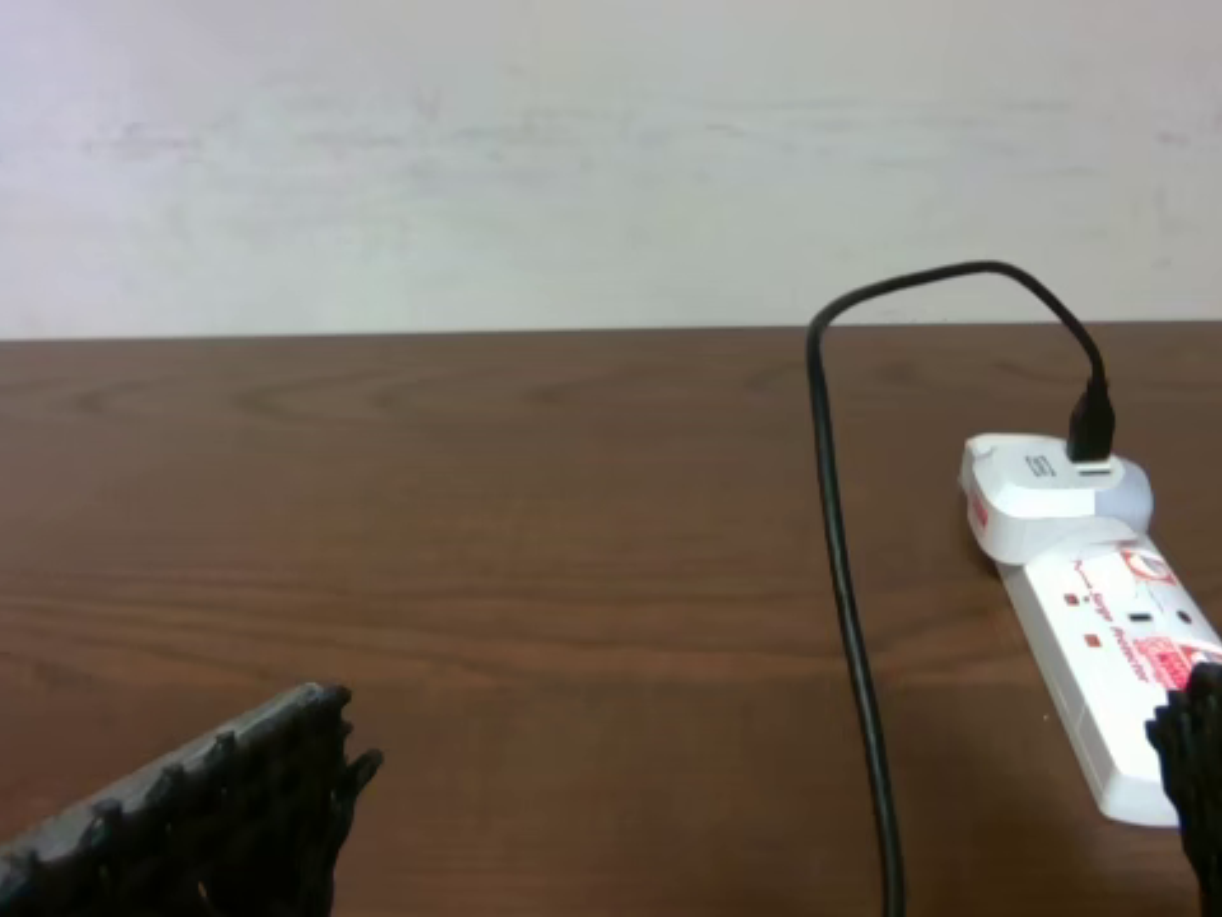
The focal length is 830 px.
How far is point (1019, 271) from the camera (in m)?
0.594
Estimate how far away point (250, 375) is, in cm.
57.4
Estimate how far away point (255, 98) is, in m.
0.535
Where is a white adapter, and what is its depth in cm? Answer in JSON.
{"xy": [1118, 632], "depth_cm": 30.1}
